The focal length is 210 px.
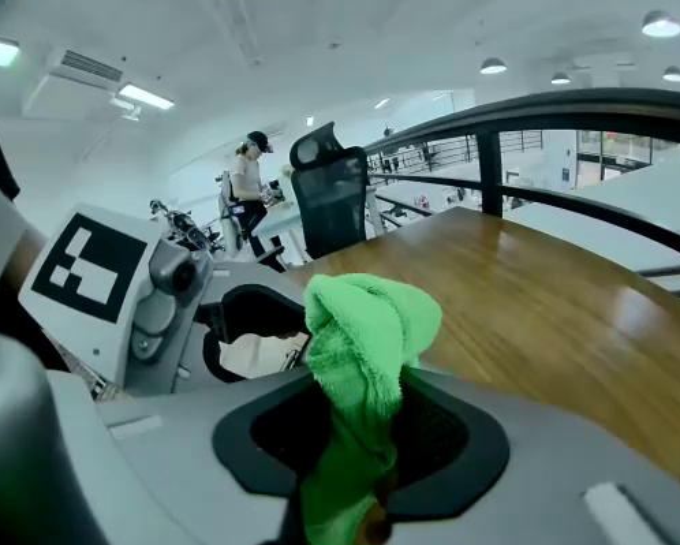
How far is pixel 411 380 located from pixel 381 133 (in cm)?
602.3

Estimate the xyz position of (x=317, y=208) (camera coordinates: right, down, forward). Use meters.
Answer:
(-0.120, -0.330, 1.037)

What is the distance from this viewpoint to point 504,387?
0.149 m

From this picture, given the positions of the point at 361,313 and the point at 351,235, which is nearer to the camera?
the point at 361,313

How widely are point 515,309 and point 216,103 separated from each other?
397.3cm

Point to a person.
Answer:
[250, 190]

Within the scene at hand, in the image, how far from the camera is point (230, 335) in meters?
0.148

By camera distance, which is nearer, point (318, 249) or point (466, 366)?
point (466, 366)

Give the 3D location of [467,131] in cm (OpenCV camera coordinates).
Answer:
(36.3, -41.4, 45.5)

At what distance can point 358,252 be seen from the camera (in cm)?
51.3

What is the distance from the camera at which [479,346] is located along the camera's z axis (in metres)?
0.197

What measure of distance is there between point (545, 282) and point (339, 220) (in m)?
0.853

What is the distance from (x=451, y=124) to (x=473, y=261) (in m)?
0.484

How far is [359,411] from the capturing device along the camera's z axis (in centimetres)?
8.1

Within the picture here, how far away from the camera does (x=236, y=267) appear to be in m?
0.157

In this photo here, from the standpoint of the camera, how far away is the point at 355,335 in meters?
0.075

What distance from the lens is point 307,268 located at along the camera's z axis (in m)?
0.530

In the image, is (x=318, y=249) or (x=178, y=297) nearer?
(x=178, y=297)
